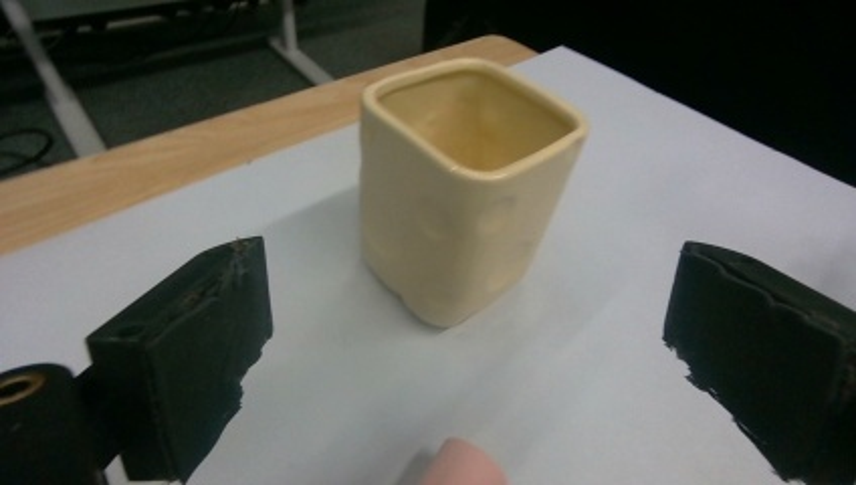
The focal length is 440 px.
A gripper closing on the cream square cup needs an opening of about 9.7 cm.
